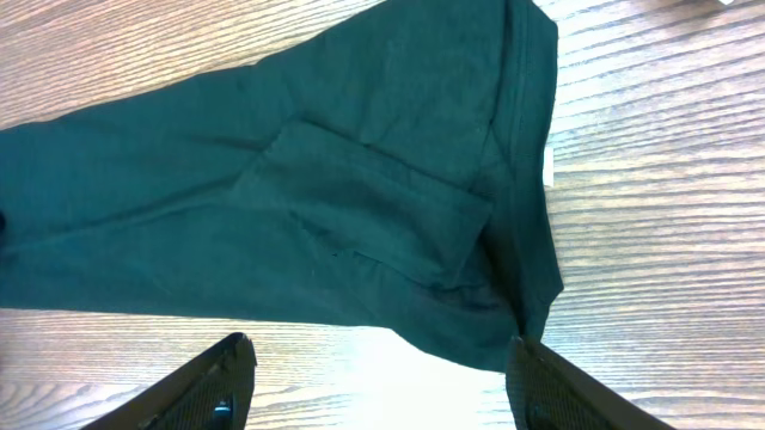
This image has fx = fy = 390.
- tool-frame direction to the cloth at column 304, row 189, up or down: down
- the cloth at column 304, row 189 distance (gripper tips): 0.22 m
